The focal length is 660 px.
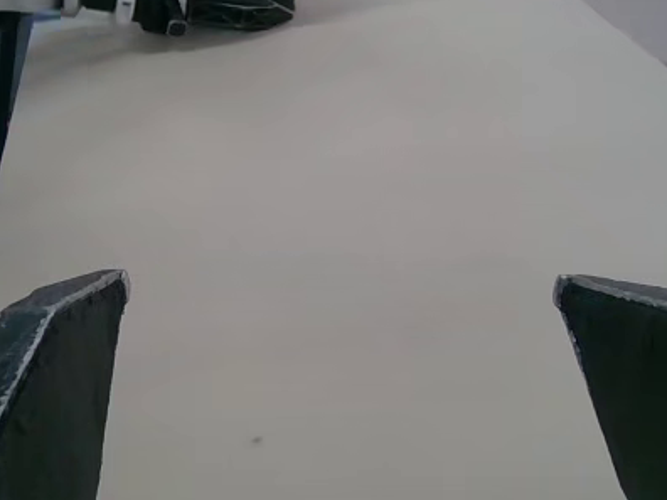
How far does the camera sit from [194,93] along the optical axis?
395mm

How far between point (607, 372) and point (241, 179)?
0.26m

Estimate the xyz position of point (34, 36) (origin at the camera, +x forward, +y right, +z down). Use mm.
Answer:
(449, -211, -151)

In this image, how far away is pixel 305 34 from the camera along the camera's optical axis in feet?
1.47

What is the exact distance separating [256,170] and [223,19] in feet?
0.55

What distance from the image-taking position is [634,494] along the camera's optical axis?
87 millimetres

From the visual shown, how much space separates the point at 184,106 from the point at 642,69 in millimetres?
281

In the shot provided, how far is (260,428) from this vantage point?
0.765ft

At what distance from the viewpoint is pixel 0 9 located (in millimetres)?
400

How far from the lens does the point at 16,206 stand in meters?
0.32

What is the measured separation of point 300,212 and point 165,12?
21.3 centimetres

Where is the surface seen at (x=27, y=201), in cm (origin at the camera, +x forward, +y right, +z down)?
(32.4, -15.3, -2.4)

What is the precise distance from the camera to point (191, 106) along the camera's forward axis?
15.12 inches

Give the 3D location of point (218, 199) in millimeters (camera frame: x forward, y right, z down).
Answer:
(321, -56, -25)

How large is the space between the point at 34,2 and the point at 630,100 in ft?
1.22

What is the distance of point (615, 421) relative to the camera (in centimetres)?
9.1

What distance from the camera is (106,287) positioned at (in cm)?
9.6
